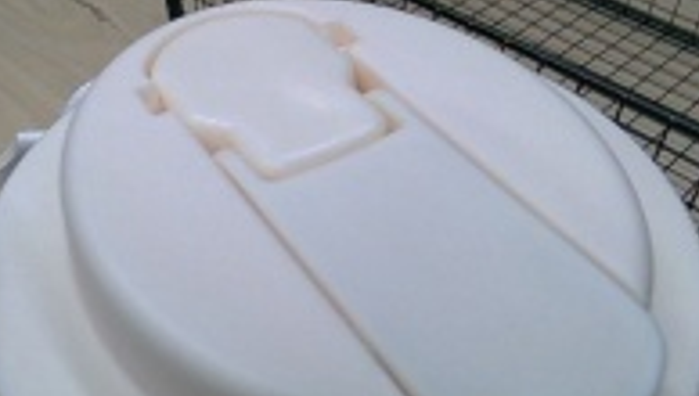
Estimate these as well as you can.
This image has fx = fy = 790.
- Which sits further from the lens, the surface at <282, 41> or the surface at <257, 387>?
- The surface at <282, 41>.
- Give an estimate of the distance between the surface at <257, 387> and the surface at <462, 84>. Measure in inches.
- 1.5 inches.
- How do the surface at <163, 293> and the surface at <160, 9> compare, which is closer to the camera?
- The surface at <163, 293>.
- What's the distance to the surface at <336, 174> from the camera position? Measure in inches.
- 3.0 inches.
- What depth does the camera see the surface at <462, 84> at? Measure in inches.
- 3.3 inches.
